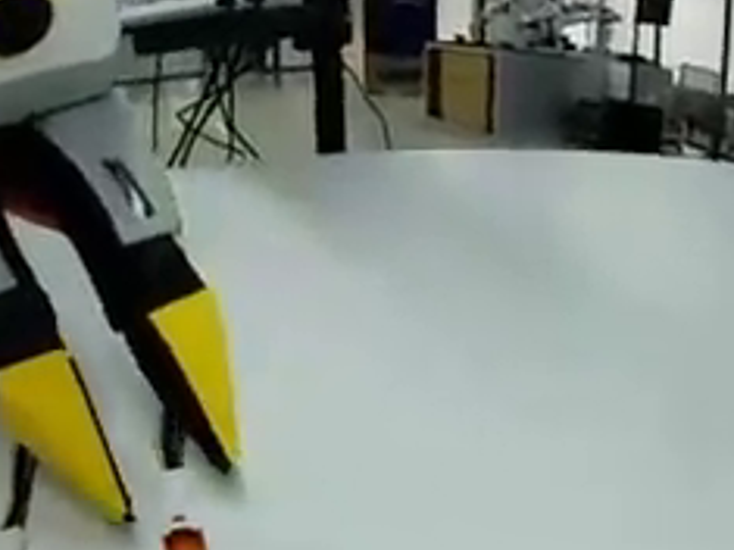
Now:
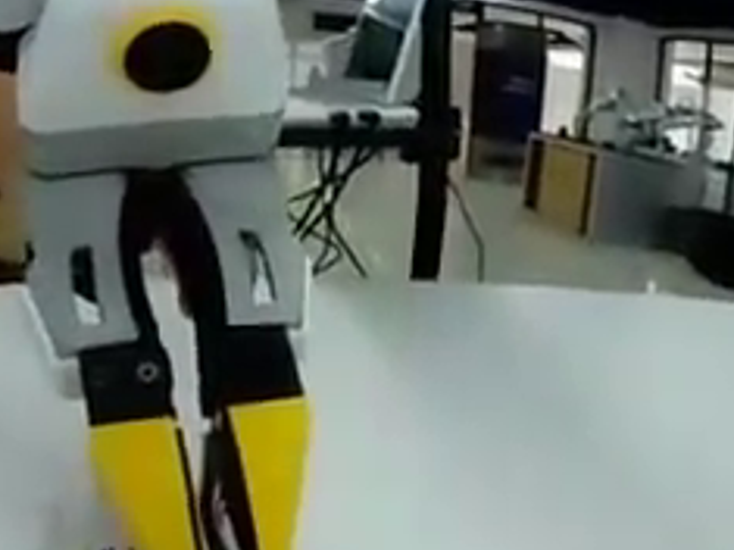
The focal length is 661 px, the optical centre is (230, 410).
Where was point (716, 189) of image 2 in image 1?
[620, 79]
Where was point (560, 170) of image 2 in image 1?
[460, 75]
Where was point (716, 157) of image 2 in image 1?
[617, 50]
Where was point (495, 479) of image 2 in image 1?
[432, 311]
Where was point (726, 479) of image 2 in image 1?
[673, 297]
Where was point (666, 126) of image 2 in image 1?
[564, 23]
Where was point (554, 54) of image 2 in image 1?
out of view
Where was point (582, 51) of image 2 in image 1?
out of view
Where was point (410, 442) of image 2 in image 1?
[338, 289]
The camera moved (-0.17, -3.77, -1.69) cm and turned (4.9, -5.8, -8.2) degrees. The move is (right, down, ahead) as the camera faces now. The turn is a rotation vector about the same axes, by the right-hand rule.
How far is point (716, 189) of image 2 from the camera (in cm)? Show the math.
In image 1: (620, 79)
Lens distortion: too large to triangulate
Depth ≈ 367.7 cm
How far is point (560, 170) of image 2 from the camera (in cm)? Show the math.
In image 1: (460, 75)
Lens distortion: too large to triangulate
Depth ≈ 407.8 cm
